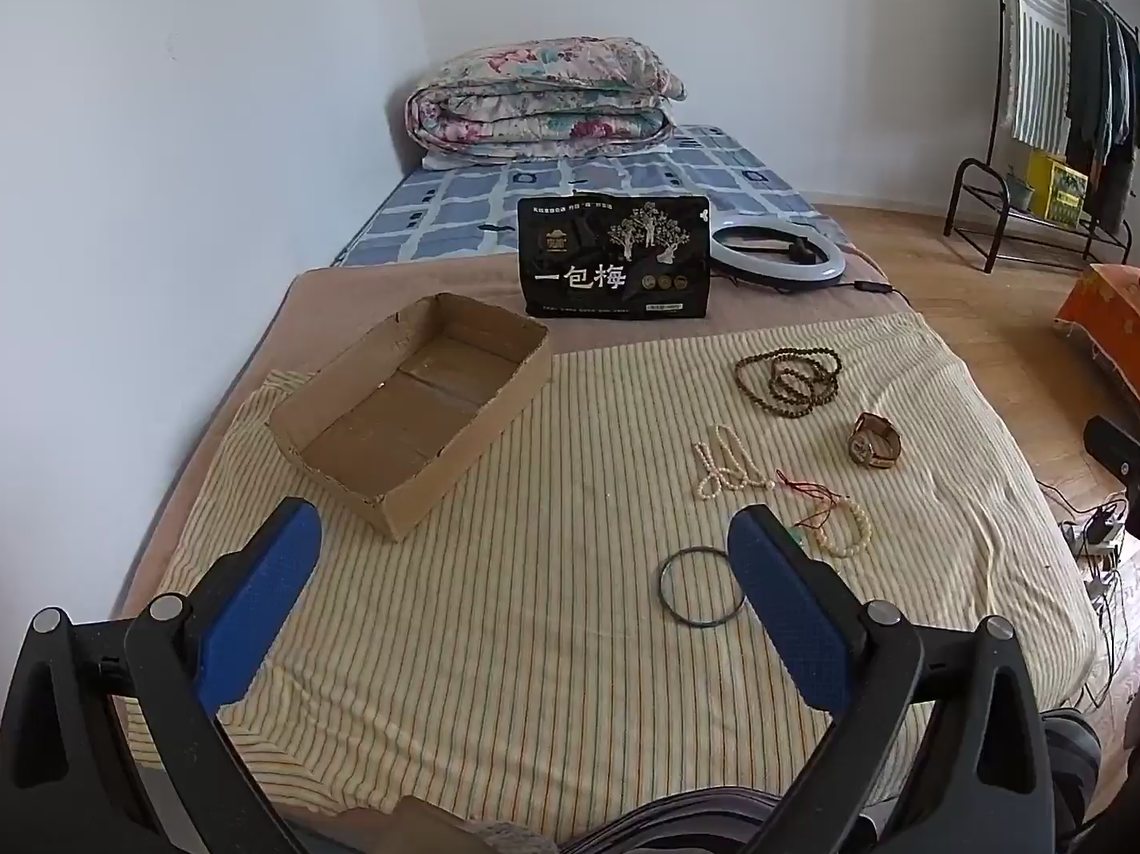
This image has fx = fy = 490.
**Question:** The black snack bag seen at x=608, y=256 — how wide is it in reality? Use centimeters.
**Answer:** 15.2 centimeters, roughly.

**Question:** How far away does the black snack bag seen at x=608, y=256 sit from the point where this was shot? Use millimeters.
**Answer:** It's roughly 586 millimeters from the lens.

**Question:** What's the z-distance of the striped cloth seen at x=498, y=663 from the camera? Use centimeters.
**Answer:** It's about 30.3 centimeters away.

